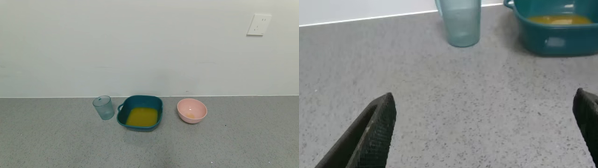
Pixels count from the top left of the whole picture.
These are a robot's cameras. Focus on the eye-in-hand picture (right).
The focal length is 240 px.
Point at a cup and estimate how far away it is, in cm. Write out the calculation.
Location: (459, 13)
Edges: (440, 14), (480, 14)
Size in the image = 480 - 440 = 40 px
Physical size ≈ 7.9 cm
Depth = focal length · physical size / size in the image = 240 · 7.9 / 40 = 47.4 cm
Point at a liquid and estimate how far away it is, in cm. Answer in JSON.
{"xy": [560, 19], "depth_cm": 53.9}
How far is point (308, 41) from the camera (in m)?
0.580
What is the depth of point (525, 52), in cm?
47.3
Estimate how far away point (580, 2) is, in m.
0.522
